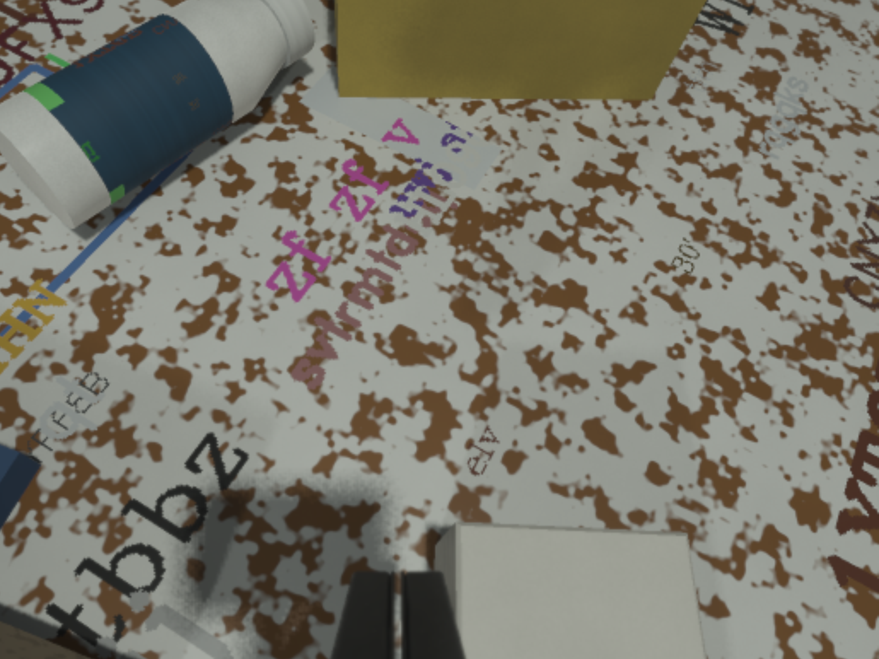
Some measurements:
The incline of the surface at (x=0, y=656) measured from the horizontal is 80 deg.
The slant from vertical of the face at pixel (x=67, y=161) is 38 deg.
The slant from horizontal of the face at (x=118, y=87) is 24 deg.
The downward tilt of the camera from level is 61 deg.
